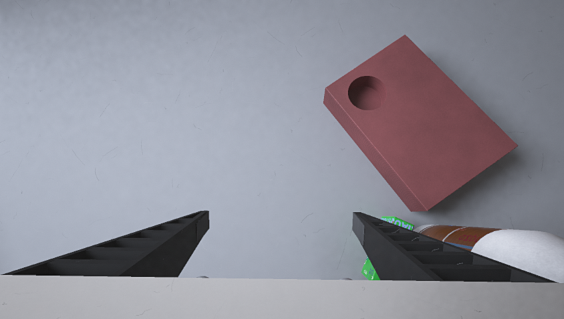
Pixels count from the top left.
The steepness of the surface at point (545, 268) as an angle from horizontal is 66°.
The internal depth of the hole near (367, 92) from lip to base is 0.02 m.
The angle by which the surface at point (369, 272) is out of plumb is 0°.
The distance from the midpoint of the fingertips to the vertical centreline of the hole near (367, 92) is 0.14 m.
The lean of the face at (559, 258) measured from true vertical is 24°.
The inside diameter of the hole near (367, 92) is 0.04 m.
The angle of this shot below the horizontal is 76°.
